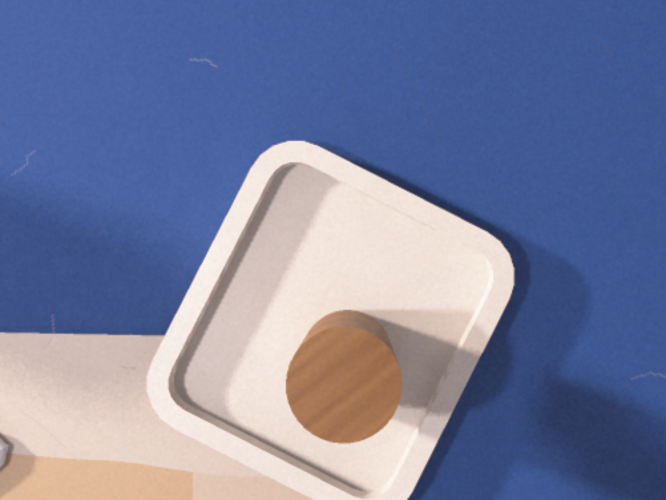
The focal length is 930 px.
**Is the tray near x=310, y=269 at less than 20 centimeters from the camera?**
no

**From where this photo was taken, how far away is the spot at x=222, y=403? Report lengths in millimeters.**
Maybe 325 millimeters.

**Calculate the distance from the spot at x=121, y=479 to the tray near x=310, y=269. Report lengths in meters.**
Best guess: 0.099 meters.

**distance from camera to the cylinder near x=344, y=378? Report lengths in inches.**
9.9 inches from the camera.

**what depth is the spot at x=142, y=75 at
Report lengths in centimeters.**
33.1 centimeters or so.

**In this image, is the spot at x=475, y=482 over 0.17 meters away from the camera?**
yes

